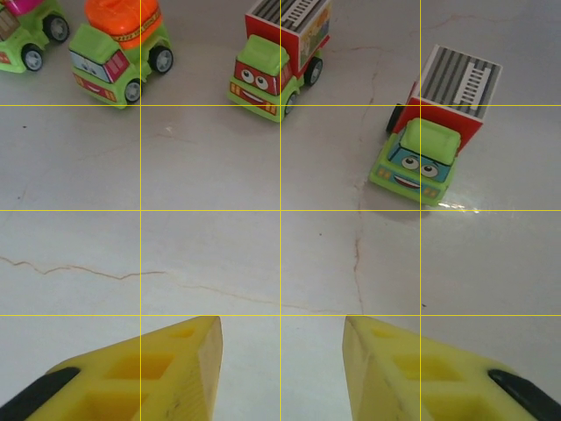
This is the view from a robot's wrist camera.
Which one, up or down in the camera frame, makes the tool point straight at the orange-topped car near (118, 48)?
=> up
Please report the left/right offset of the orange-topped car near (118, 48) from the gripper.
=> left: 2.8 in
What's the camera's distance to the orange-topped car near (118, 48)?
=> 5.8 in
